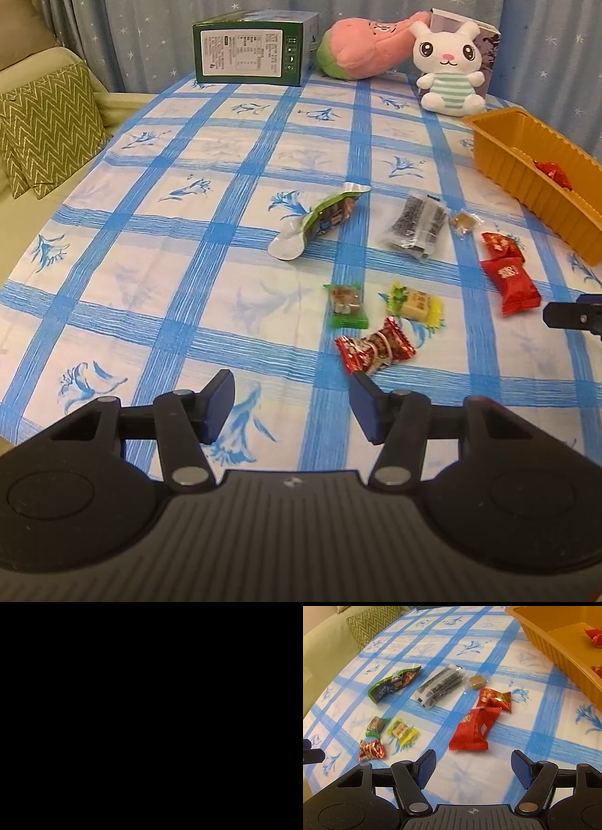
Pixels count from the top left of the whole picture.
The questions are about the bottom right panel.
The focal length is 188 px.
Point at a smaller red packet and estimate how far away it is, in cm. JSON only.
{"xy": [495, 698], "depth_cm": 23.9}
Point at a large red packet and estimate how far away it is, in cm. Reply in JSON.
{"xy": [477, 728], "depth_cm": 20.6}
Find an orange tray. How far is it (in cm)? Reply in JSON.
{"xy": [554, 645], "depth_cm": 20.7}
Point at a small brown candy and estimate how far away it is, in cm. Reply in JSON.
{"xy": [476, 682], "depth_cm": 27.7}
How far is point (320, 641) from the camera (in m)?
0.950
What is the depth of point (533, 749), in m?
0.201
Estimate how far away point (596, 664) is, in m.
0.254
